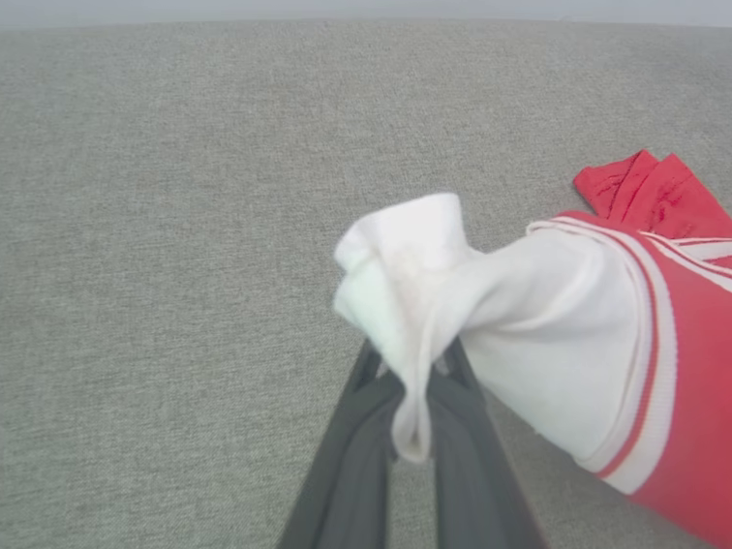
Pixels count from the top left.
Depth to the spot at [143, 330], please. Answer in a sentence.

Seen from the camera, the spot at [143, 330] lies at a depth of 21.1 cm.

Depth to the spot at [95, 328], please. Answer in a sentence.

Seen from the camera, the spot at [95, 328] lies at a depth of 21.1 cm.

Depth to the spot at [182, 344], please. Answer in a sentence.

Seen from the camera, the spot at [182, 344] lies at a depth of 20.7 cm.

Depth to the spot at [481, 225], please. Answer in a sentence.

Seen from the camera, the spot at [481, 225] lies at a depth of 24.3 cm.

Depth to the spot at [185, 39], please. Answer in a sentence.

Seen from the camera, the spot at [185, 39] lies at a depth of 34.3 cm.

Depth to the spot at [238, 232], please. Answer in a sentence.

Seen from the camera, the spot at [238, 232] lies at a depth of 23.8 cm.

